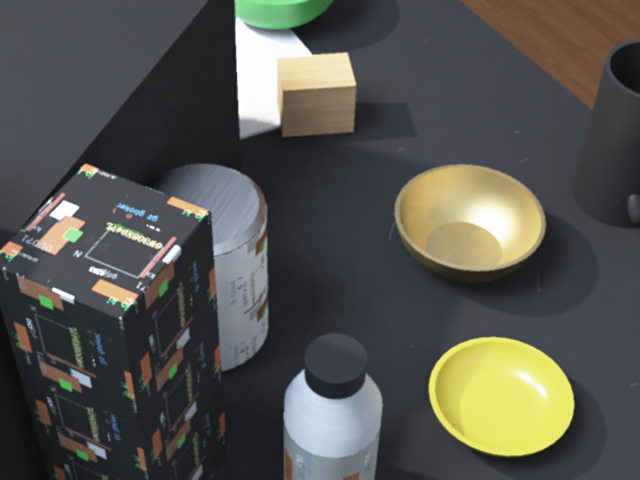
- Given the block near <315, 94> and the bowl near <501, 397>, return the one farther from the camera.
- the block
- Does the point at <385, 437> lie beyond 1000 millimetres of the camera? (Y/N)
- N
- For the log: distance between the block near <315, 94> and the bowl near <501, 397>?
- 265 millimetres
